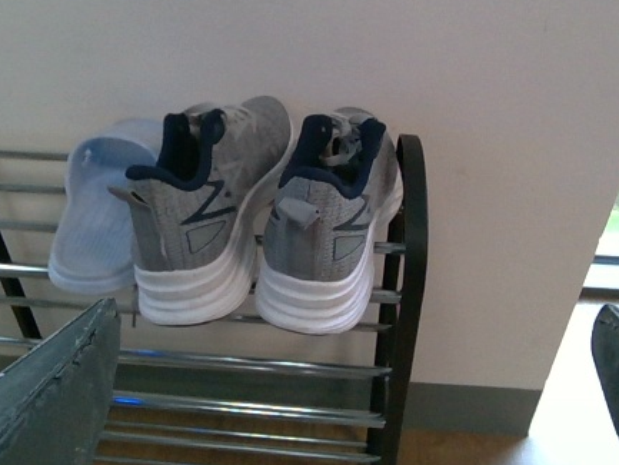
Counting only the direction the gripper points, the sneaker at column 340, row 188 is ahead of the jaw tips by twenty-two centimetres.
